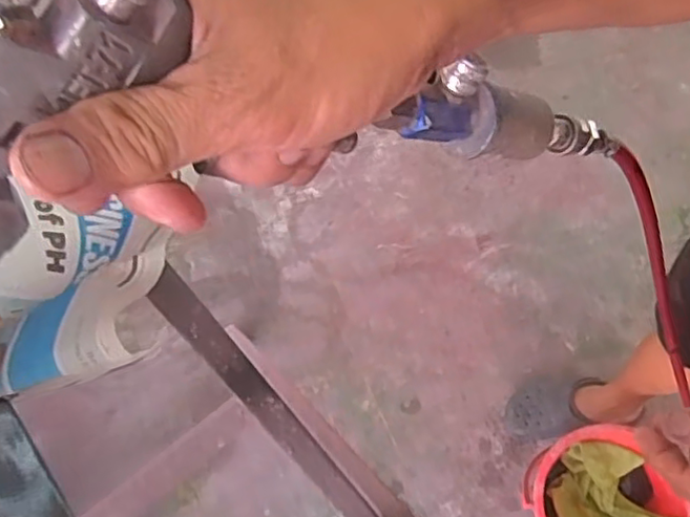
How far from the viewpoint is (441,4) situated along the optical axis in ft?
0.668

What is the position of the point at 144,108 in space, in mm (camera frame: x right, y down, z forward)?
(-55, -41, 196)

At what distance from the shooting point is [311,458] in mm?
554

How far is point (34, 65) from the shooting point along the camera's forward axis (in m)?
0.186

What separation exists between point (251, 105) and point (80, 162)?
0.049 metres

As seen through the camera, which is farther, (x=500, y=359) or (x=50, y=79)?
(x=500, y=359)

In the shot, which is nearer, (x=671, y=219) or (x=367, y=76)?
(x=367, y=76)

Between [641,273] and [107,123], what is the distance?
1351 mm

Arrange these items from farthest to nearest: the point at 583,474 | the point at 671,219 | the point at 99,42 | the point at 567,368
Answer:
the point at 671,219 > the point at 567,368 > the point at 583,474 > the point at 99,42

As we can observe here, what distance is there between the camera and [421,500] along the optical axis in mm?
1198

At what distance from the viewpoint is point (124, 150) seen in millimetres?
196

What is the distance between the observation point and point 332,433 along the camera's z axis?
0.823 metres

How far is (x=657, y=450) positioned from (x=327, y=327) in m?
1.027

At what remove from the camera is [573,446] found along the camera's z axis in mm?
1019

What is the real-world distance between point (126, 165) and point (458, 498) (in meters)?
1.148

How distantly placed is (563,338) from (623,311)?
0.142 metres

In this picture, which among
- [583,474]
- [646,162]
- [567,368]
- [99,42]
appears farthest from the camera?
[646,162]

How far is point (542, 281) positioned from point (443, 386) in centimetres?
31.7

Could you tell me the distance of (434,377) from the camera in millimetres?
1297

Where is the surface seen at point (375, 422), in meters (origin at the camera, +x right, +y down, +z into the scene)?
(0.066, 0.330, 1.268)

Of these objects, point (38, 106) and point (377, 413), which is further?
point (377, 413)

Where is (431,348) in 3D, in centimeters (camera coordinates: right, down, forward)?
(18.5, 19.1, 132.5)

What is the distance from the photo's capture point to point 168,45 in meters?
0.197
